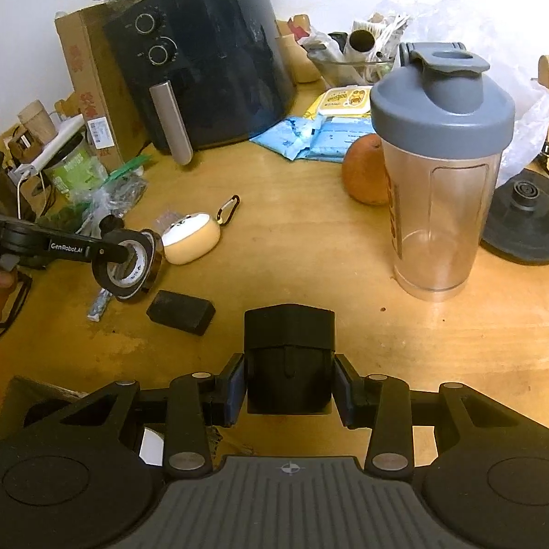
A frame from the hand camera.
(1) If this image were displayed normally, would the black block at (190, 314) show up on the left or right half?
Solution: Left
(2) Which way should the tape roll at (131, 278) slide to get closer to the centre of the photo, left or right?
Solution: Right
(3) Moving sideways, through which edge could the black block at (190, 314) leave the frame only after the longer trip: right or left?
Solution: Right
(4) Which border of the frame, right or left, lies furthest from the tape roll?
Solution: Right
